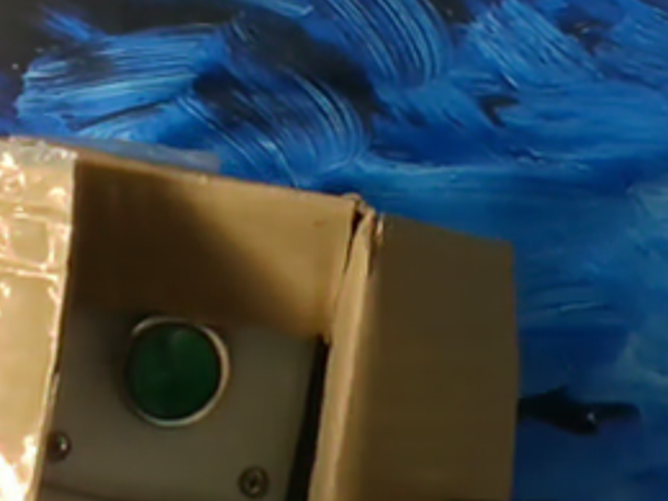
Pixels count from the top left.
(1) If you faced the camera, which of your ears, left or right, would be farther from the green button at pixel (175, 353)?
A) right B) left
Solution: B
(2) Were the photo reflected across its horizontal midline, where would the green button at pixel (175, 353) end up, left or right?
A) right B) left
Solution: B
